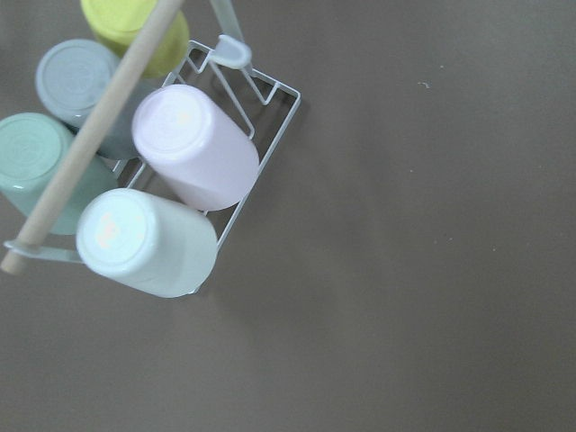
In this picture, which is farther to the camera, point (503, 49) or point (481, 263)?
point (503, 49)

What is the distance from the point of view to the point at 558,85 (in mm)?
393

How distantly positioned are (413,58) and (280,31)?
13.6 centimetres

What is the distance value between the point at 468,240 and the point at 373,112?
148 mm

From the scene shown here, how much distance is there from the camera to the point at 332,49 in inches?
16.53

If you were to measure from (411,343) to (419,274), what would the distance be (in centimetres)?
6.1

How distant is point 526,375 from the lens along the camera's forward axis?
356mm

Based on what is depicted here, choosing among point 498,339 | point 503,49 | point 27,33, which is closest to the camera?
point 498,339

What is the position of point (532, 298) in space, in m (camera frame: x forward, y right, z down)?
(0.365, 0.213, 0.070)

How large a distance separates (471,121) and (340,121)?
12.2 cm

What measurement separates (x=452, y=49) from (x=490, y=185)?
0.14 meters

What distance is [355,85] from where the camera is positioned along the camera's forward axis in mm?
411

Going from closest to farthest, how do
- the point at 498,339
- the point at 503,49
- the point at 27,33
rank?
1. the point at 498,339
2. the point at 503,49
3. the point at 27,33

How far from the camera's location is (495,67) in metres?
0.40

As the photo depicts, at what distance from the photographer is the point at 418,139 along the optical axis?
39.6 cm

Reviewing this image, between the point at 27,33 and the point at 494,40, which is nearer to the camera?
the point at 494,40

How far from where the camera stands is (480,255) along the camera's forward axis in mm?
374

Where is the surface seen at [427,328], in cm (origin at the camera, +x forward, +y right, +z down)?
(36.8, 12.2, 9.6)

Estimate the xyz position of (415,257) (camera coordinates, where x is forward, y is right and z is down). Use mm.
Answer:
(379, 115, 36)

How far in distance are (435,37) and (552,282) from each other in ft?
0.84

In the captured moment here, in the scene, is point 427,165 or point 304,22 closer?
point 427,165

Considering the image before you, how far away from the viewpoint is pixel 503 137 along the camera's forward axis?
389 millimetres

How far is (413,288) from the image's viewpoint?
37.5 centimetres
